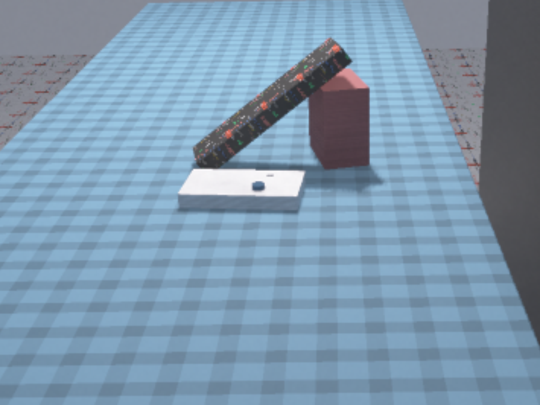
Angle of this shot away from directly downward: 66°
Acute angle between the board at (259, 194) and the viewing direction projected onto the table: 80°
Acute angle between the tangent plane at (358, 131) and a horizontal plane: 90°
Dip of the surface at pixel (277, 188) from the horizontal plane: 1°
